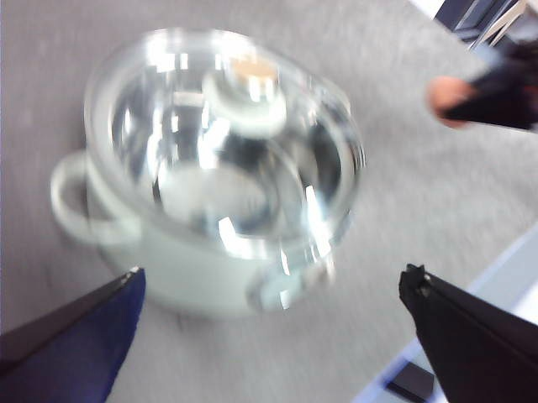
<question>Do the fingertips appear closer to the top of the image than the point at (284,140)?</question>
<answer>no</answer>
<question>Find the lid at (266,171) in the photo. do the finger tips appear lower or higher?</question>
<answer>lower</answer>
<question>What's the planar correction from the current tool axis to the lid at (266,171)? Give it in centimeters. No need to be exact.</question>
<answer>left by 1cm, then down by 5cm</answer>
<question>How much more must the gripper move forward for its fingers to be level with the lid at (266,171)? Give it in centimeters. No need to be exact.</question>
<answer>33cm</answer>
